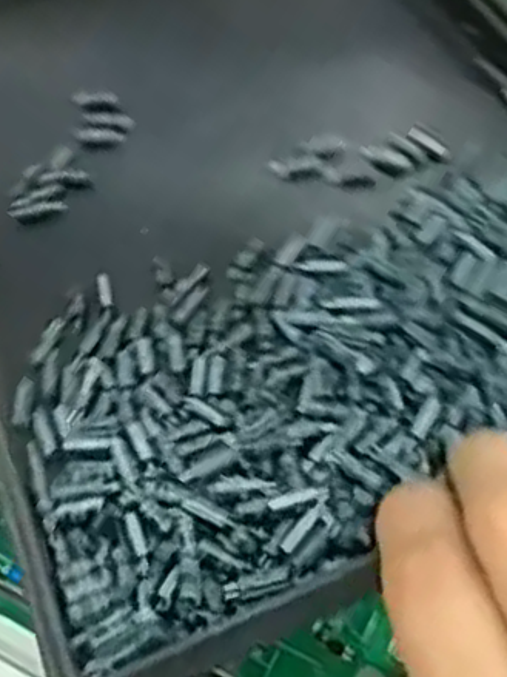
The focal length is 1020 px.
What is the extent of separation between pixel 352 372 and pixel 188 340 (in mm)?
47

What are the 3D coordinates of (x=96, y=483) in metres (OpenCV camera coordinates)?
(-0.039, 0.035, 0.255)

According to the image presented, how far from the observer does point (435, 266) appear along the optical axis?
28.7 cm

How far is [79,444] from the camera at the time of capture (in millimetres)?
262

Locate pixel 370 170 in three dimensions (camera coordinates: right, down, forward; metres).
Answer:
(0.036, -0.052, 0.312)

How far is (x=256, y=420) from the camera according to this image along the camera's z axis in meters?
0.263

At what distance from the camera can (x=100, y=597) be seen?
23.8 centimetres

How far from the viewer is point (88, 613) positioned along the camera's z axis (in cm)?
23.6

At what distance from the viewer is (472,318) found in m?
0.276

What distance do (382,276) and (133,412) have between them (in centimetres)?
7.8

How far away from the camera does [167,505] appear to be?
0.251 metres

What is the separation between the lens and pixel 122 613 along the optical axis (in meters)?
0.235

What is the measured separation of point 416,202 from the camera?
0.985 ft

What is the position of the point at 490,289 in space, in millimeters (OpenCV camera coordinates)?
(65, -14, 281)

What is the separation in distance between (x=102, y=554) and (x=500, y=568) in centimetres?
10.3

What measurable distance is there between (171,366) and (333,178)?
3.21 inches
